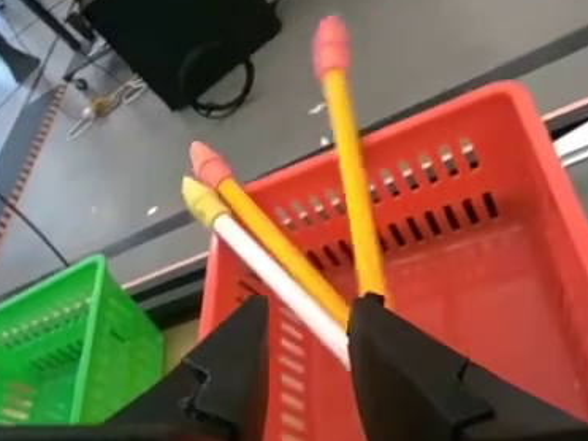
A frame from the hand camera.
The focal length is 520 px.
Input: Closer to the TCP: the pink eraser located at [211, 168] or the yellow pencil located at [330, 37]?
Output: the pink eraser
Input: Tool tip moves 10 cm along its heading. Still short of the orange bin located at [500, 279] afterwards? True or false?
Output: false
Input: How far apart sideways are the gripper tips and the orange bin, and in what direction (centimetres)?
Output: 7.1 cm to the right
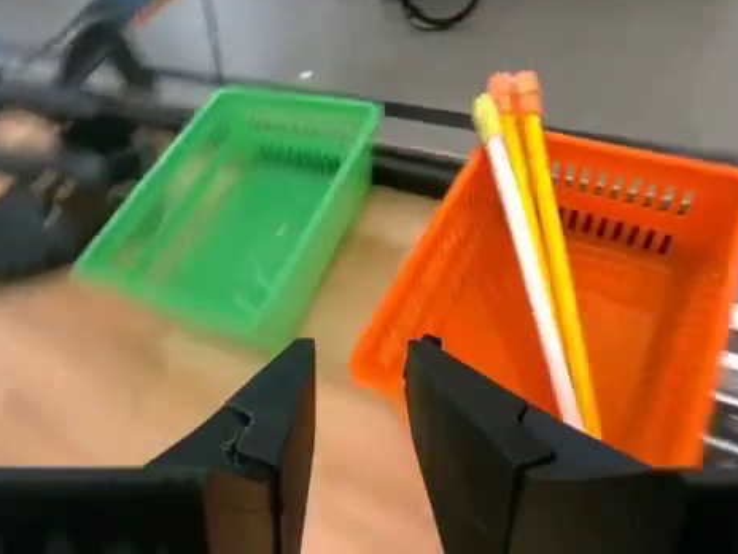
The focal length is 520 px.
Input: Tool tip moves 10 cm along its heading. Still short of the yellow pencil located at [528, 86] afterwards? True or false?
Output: true
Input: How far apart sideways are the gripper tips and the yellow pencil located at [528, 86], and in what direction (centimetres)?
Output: 9.1 cm to the right
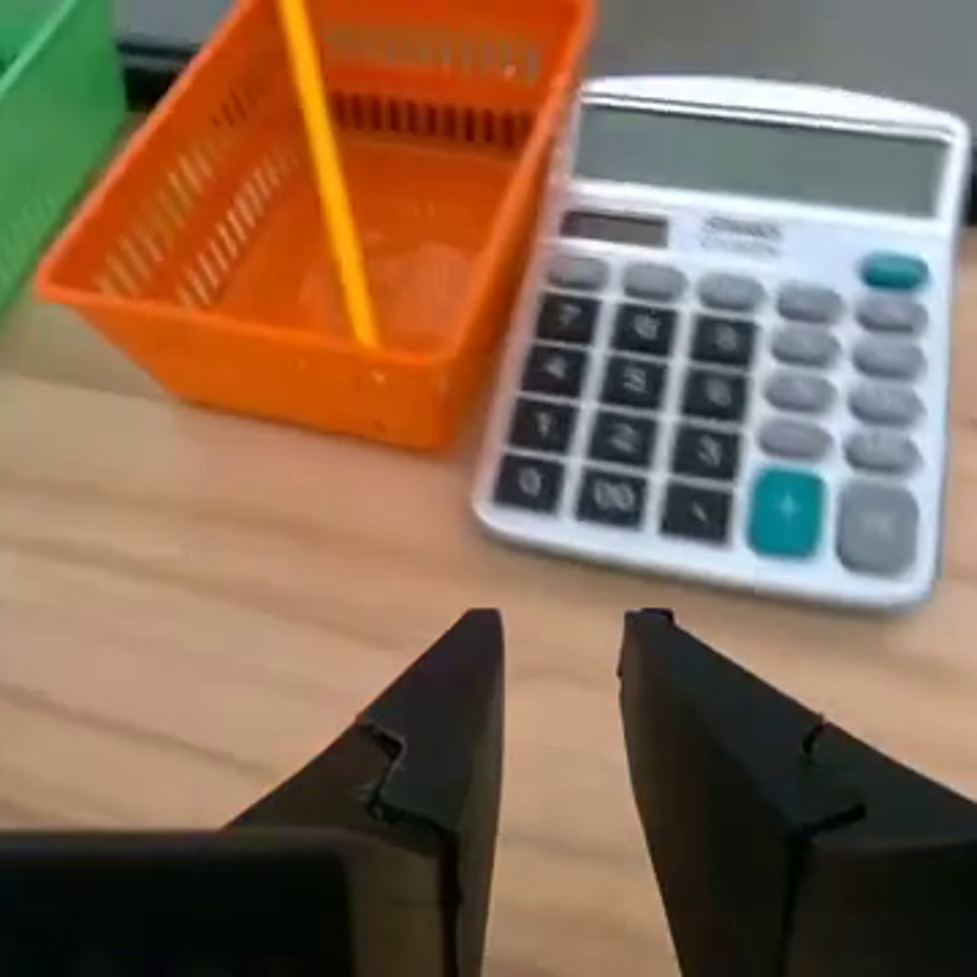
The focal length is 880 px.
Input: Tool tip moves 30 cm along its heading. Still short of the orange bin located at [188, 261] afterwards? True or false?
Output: false
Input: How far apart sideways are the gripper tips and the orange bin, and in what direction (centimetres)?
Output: 10.3 cm to the left
